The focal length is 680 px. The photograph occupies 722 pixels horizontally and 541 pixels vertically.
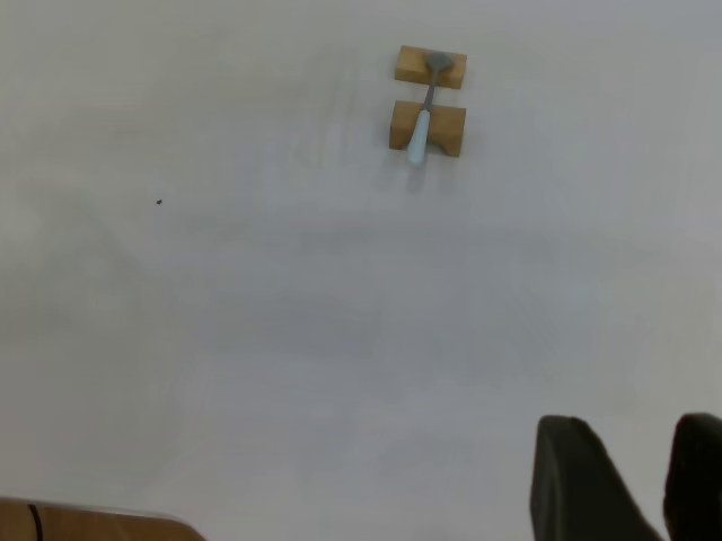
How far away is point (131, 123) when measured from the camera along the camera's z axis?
597 millimetres

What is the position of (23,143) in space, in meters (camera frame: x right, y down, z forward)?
(-0.281, -0.113, 0.586)

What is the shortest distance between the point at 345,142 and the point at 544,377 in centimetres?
25.5

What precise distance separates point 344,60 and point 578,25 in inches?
8.82

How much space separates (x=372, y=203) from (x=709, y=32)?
37.2 cm

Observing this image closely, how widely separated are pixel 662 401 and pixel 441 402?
0.153m

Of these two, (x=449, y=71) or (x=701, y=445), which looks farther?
(x=449, y=71)

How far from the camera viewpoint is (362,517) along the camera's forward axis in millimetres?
443

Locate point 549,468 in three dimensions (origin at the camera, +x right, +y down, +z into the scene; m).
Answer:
(0.030, 0.030, 0.107)

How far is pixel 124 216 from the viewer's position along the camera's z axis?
0.552m

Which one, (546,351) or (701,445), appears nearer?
(701,445)

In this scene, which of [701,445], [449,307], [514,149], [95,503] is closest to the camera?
[701,445]

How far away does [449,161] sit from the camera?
1.897ft

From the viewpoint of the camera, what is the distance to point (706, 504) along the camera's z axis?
0.380 feet

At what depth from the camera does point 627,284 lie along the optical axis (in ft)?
1.716

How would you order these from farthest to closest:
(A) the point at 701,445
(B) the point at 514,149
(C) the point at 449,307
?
(B) the point at 514,149 > (C) the point at 449,307 > (A) the point at 701,445

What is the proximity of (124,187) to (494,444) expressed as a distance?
0.353 meters

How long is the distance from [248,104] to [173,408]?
0.278 m

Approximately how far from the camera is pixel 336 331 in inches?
19.87

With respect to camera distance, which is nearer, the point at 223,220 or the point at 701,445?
the point at 701,445

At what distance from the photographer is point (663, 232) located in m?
0.545

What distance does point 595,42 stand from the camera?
0.643m

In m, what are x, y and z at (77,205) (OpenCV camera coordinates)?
(-0.224, -0.057, 0.557)
